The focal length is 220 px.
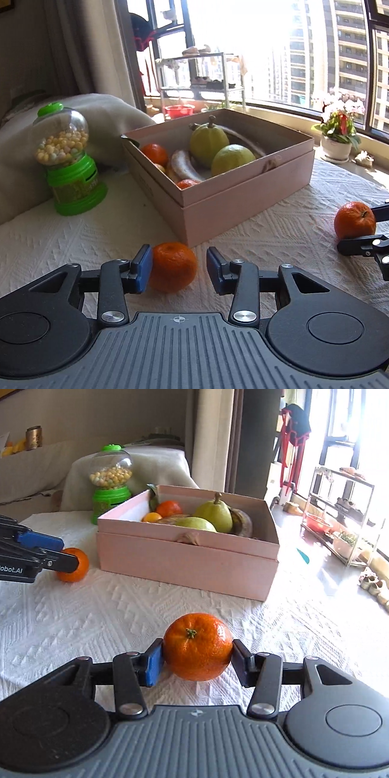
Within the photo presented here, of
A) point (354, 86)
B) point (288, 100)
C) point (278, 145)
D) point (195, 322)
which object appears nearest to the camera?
point (195, 322)

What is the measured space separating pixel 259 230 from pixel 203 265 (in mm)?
71

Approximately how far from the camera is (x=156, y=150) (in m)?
0.317

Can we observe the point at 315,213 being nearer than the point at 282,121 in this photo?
Yes

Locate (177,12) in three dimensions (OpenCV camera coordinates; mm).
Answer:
(-160, -2160, 2004)

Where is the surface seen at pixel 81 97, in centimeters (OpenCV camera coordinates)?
(-21.8, -19.4, 37.1)

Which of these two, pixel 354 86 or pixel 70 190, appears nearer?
pixel 70 190

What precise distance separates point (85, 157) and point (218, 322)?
28.1 centimetres

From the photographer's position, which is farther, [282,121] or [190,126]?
[282,121]

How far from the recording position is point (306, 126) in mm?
1716

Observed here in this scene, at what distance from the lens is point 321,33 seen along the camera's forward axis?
1.408m

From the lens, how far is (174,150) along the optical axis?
36.6 cm

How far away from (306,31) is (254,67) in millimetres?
700

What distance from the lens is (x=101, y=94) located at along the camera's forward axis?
1.178ft

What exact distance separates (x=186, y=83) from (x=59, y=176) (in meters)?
2.547

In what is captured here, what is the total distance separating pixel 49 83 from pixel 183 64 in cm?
205.3

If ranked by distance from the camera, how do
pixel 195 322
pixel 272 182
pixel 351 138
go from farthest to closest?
pixel 351 138
pixel 272 182
pixel 195 322

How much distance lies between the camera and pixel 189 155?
0.322 metres

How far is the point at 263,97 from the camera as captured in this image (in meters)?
2.080

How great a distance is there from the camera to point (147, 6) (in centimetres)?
221.2

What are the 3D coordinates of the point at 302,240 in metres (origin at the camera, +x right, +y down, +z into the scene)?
(0.110, 0.046, 0.207)

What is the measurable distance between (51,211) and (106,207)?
94 millimetres

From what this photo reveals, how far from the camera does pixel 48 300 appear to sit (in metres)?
0.058
